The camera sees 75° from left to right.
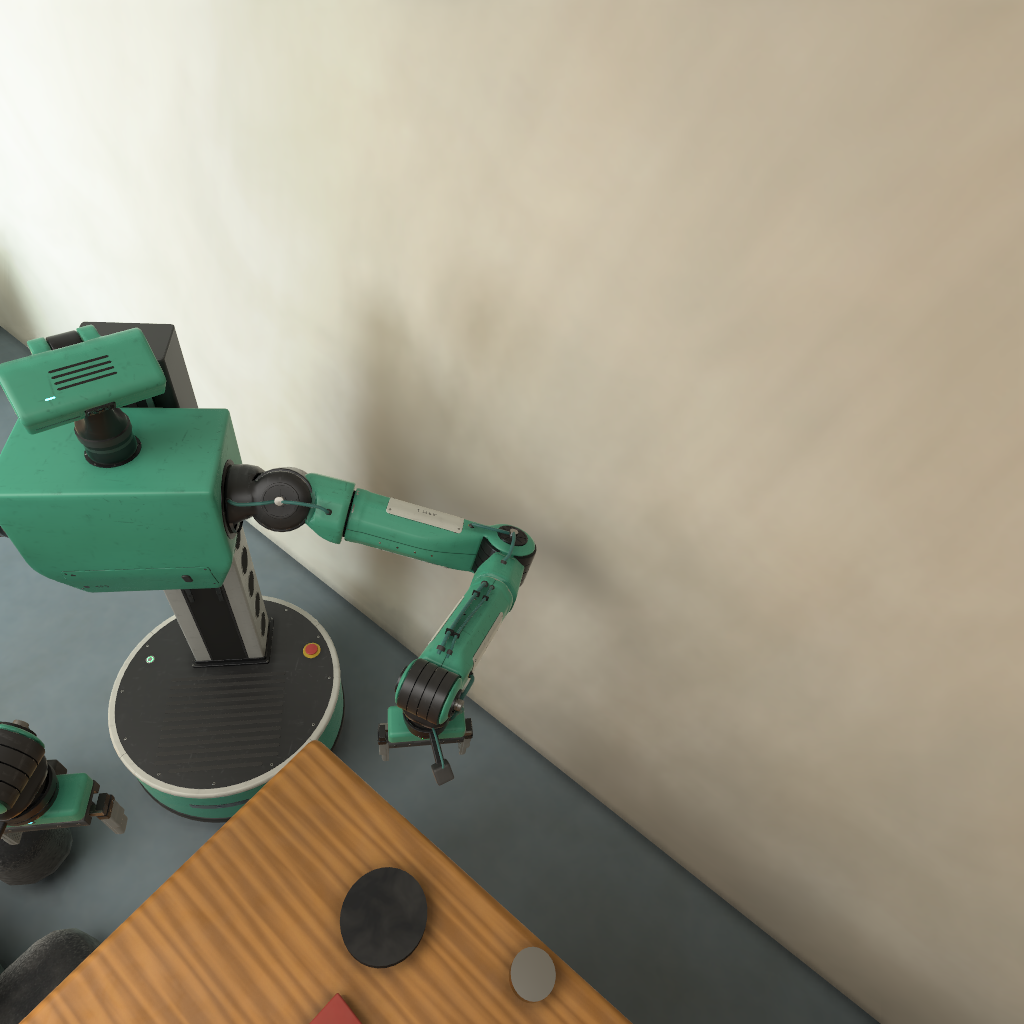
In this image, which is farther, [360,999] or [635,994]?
[635,994]

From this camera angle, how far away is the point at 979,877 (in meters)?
1.19

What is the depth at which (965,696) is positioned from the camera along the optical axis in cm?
99.1

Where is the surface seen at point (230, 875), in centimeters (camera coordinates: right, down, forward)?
(-45.7, 59.0, 108.6)

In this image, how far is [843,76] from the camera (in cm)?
66.9

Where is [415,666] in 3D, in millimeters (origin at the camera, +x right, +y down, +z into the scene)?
(-129, 207, 895)

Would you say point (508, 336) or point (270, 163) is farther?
point (270, 163)

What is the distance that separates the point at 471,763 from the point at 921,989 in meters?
1.19

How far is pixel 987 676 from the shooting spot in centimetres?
95.0

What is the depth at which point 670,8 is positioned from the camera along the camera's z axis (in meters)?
0.73

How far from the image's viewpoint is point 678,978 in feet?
5.58

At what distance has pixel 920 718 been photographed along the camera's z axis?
1.07 meters

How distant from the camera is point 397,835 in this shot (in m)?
1.16

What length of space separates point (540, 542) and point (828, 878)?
38.53 inches

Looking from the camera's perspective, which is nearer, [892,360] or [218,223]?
[892,360]

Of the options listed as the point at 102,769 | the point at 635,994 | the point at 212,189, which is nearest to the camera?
the point at 212,189

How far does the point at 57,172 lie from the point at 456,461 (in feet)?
4.72

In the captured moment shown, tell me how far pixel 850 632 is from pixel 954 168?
2.192ft

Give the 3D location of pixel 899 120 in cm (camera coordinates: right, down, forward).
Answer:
(38.3, -38.7, 66.1)

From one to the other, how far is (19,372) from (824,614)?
1.19 m

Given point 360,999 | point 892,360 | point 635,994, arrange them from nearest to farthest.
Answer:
point 892,360, point 360,999, point 635,994

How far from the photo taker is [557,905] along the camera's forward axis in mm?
1776

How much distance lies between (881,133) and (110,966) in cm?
146.6
